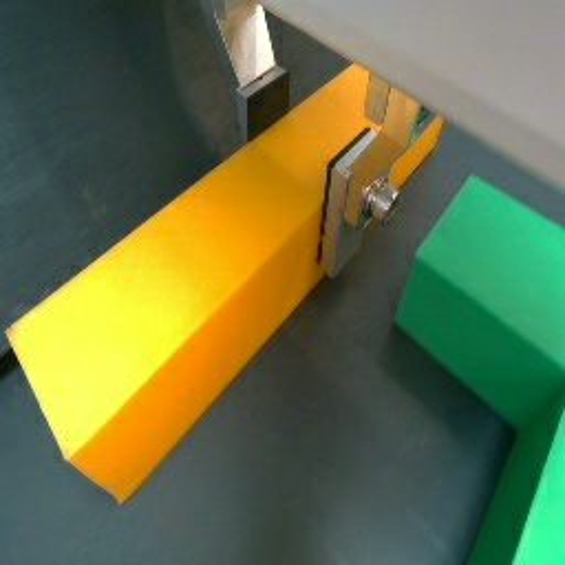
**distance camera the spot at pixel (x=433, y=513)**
4.1 inches

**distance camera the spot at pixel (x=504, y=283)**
4.3 inches

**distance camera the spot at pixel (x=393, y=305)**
5.6 inches

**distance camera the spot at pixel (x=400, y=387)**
4.9 inches

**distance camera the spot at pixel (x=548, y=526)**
3.0 inches

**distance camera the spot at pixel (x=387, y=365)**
5.1 inches

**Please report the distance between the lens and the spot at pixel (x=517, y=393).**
4.3 inches

